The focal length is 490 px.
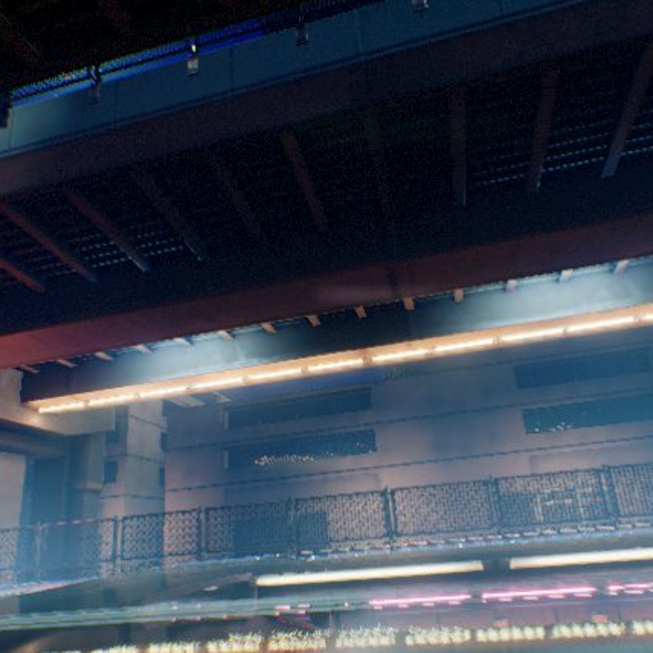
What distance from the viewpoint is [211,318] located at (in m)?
14.8

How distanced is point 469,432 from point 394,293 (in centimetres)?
1995

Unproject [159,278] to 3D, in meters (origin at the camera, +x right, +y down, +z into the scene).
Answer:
(-4.73, -1.25, 14.41)

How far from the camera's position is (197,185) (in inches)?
486

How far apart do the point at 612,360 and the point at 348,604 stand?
28.7 m

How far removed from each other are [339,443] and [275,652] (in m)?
33.7

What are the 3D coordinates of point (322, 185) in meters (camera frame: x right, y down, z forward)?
(-0.06, -3.31, 12.39)

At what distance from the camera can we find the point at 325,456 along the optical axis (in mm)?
33747

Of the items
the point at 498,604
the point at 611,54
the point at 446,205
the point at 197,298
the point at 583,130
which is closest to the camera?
the point at 498,604

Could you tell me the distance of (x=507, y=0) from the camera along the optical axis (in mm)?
10332

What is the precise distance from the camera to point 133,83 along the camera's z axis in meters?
12.2

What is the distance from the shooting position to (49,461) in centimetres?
2445

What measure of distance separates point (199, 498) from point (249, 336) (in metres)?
19.7

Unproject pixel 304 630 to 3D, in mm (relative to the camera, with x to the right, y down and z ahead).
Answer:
(-276, 3810, 5654)

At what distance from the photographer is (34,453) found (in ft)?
76.4

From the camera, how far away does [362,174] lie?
39.9 ft

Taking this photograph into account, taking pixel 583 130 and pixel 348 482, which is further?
pixel 348 482

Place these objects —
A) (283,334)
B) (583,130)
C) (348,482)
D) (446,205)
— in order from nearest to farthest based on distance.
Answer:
(583,130)
(446,205)
(283,334)
(348,482)

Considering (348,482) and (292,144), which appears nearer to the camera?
(292,144)

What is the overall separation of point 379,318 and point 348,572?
46.9 feet

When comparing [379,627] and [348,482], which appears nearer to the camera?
[379,627]

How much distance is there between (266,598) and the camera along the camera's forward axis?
4.76 m

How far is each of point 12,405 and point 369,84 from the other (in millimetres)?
18810
